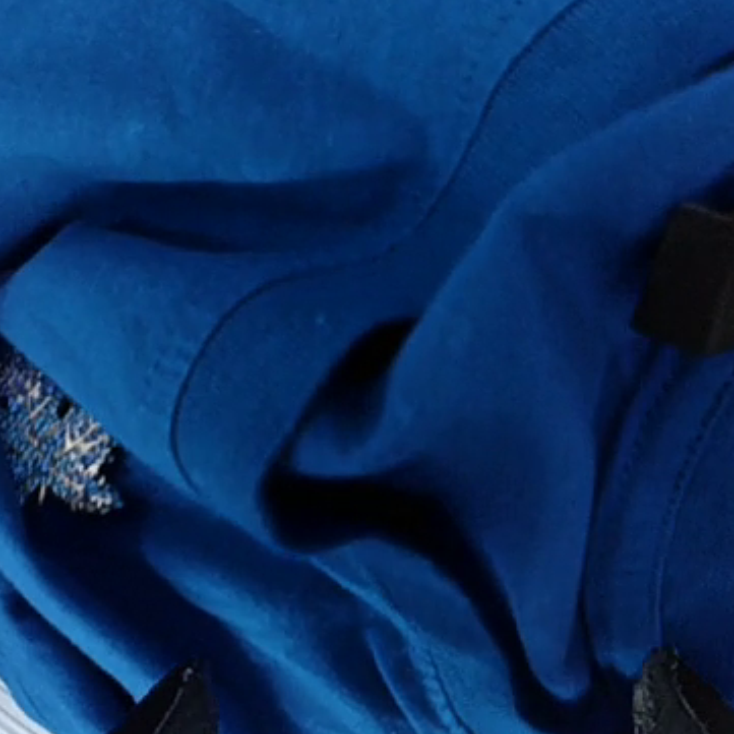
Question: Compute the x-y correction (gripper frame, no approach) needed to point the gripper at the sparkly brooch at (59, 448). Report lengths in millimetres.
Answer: 70 mm to the left, then 16 mm up.

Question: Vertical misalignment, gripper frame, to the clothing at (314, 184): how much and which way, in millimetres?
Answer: 68 mm up.

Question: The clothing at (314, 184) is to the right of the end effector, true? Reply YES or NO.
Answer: NO.

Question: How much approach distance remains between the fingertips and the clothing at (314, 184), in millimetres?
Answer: Around 26 mm.

